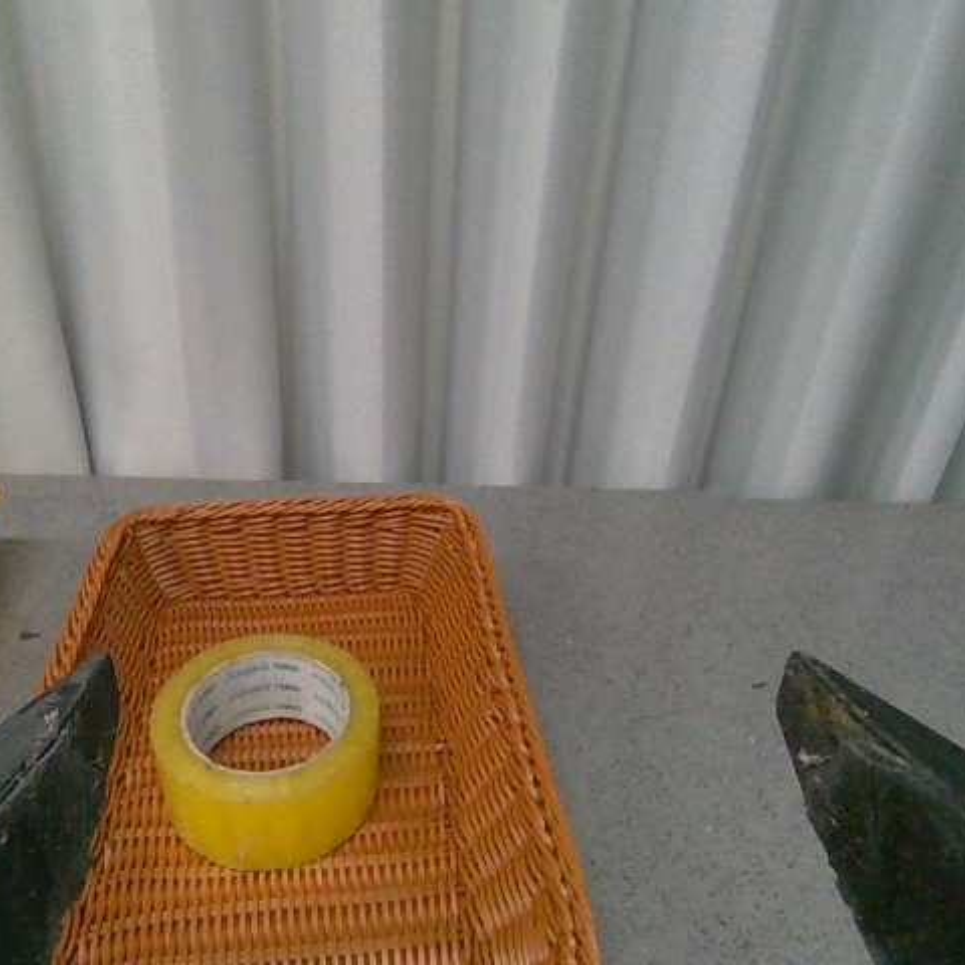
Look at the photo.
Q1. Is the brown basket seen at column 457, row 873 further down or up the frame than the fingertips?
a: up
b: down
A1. b

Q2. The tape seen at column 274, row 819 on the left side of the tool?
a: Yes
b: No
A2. a

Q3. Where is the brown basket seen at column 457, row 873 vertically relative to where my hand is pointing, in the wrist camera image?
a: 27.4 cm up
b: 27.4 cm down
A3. b

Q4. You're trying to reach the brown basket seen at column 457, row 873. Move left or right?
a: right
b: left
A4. a

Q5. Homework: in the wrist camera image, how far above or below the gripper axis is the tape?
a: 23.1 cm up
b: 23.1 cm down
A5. b

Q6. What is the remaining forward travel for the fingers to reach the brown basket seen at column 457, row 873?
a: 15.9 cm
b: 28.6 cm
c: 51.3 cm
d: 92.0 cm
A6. a

